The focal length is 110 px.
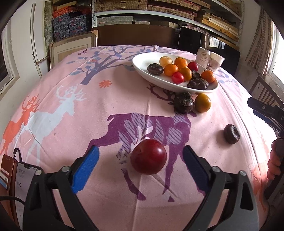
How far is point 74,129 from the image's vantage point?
0.154 m

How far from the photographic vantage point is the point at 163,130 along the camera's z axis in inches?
6.59

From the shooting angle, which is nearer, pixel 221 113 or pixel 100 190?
pixel 100 190

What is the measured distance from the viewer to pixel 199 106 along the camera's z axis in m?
0.190

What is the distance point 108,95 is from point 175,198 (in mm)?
211

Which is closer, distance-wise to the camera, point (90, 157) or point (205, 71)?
point (90, 157)

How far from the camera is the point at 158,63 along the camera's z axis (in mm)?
342

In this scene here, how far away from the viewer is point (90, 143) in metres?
0.143

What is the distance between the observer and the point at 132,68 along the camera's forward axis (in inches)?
11.87

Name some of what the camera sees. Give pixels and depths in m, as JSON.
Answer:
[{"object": "red plum", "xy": [148, 156], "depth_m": 0.099}, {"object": "white dish", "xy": [142, 71], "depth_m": 0.216}]

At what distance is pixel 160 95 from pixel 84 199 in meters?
0.227

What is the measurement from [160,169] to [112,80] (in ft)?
0.741

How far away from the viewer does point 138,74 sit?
0.280 meters

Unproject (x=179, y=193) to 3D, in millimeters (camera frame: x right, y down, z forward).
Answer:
(48, 93, 104)

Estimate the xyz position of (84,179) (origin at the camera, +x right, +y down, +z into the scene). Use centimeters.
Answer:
(-4.6, 5.2, 7.1)

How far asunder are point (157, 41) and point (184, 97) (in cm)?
107.4

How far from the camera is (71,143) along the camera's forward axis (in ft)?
0.450

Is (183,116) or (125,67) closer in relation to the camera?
(183,116)
